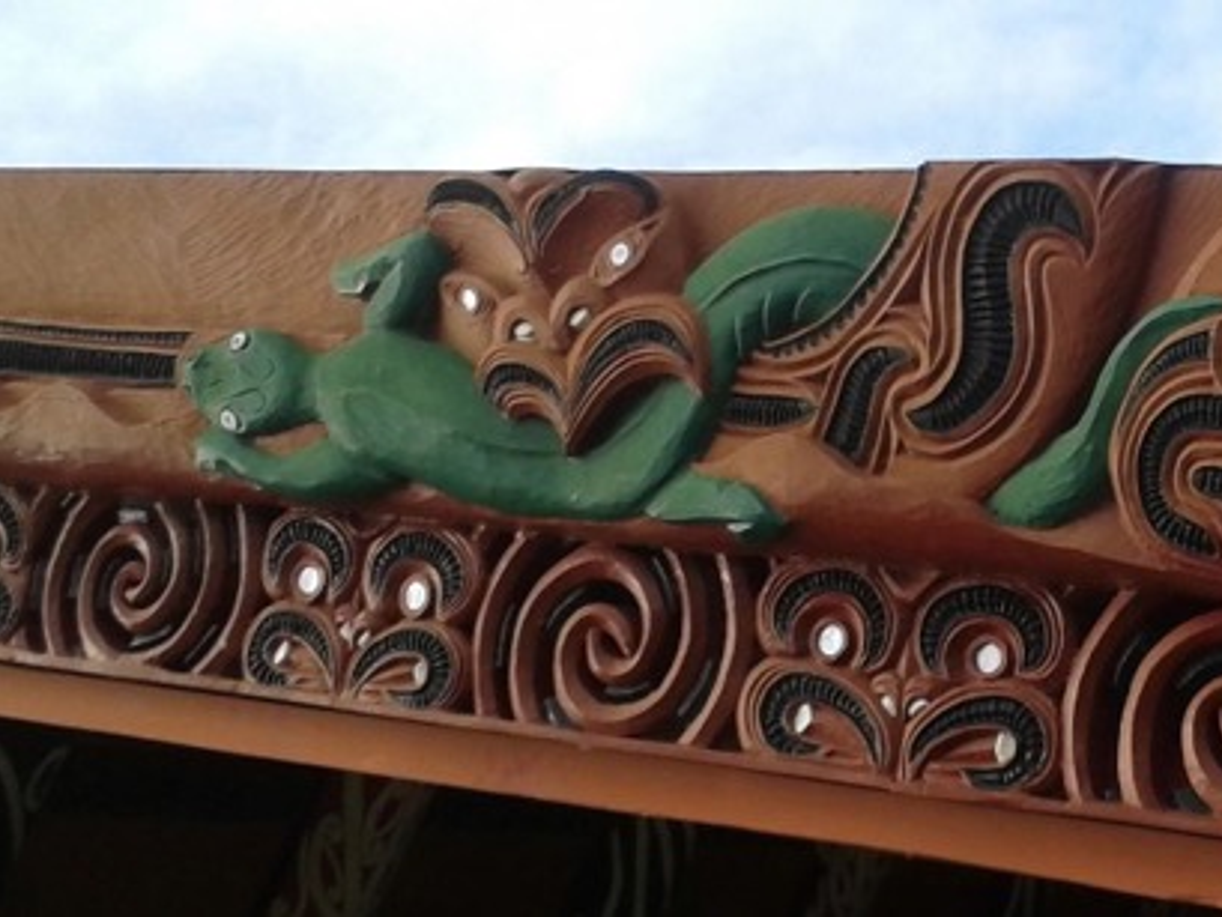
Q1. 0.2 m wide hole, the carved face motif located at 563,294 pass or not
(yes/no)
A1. no

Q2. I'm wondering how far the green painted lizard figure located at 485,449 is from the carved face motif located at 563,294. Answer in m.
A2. 0.172 m or so.

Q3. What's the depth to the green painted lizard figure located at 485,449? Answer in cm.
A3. The depth is 361.7 cm.

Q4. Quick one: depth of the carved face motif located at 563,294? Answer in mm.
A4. The camera is 3630 mm from the carved face motif located at 563,294.

